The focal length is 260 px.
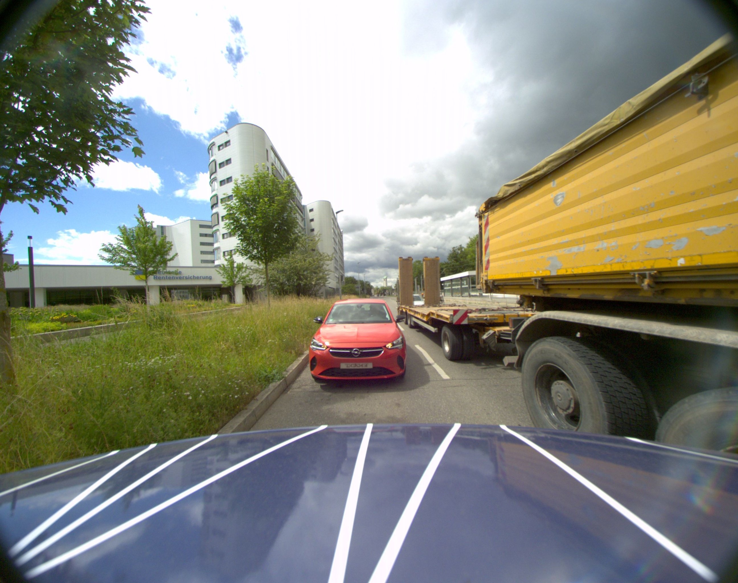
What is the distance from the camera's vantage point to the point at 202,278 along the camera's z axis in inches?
1394

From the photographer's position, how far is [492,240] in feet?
10.5

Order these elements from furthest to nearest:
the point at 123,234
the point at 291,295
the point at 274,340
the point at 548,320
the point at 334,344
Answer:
1. the point at 291,295
2. the point at 123,234
3. the point at 274,340
4. the point at 334,344
5. the point at 548,320

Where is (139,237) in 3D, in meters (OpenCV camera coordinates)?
(-14.50, -3.59, 16.29)

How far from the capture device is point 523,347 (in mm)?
2725

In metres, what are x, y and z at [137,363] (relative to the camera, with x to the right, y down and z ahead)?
(-4.56, 1.36, 5.09)

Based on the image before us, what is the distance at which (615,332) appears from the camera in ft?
7.24

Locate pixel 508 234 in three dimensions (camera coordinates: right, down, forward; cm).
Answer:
(151, -65, 284)

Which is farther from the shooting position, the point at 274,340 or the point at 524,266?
the point at 274,340

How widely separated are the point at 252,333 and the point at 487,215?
19.9 feet

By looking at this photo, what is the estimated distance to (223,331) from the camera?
620cm

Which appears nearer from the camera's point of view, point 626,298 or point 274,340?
point 626,298

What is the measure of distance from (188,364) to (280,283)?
15.2 metres

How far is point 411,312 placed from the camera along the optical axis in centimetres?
1020

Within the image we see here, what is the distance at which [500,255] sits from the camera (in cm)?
305

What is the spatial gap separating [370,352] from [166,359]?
4171mm

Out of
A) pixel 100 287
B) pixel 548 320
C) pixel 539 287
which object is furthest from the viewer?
pixel 100 287

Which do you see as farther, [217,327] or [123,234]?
[123,234]

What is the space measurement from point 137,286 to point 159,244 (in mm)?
24339

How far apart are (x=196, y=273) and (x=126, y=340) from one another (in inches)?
1351

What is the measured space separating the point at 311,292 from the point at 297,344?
14935 millimetres

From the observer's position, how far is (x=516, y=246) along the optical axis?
8.92 ft

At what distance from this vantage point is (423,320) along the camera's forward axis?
780 centimetres
